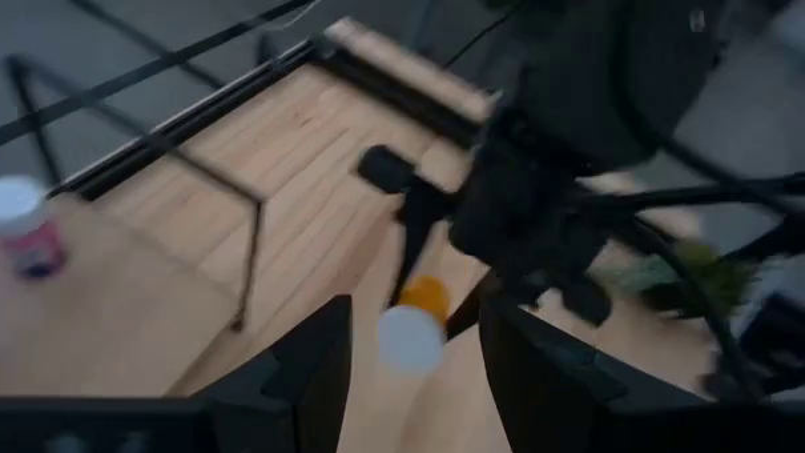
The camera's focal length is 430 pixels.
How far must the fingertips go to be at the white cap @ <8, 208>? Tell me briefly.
Right now, the white cap @ <8, 208> is 312 mm from the gripper tips.
